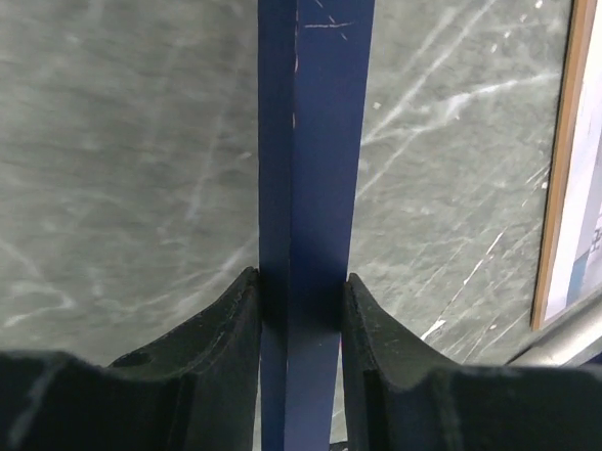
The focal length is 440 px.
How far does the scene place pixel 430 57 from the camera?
0.631 ft

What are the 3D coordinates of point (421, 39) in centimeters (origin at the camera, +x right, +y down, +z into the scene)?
(5.1, -7.9, 18.6)

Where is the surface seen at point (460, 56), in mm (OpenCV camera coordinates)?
(73, -78, 199)

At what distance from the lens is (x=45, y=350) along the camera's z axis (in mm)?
195

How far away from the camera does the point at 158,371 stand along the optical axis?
6.8 cm

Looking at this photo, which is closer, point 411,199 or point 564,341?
point 411,199

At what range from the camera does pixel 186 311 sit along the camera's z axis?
0.211 meters

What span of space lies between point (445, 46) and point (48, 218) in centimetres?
17.4

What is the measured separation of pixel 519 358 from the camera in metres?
0.434

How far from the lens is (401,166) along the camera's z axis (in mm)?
221

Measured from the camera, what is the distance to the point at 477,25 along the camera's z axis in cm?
19.4

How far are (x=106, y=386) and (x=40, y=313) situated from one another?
0.529 ft

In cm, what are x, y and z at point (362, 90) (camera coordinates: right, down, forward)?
(1.5, -3.3, 10.9)

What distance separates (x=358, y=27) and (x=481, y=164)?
17.3cm

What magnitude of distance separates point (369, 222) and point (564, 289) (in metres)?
0.267

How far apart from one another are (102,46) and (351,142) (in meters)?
0.084

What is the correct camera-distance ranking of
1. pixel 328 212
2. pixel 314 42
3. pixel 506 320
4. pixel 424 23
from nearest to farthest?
1. pixel 314 42
2. pixel 328 212
3. pixel 424 23
4. pixel 506 320

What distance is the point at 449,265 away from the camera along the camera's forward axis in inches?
11.40

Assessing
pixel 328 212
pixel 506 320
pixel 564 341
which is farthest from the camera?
pixel 564 341

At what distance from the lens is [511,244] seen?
31.1 cm

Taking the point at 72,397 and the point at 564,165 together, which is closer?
the point at 72,397

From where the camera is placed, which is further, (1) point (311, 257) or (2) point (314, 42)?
(1) point (311, 257)

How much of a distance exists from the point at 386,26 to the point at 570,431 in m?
0.174
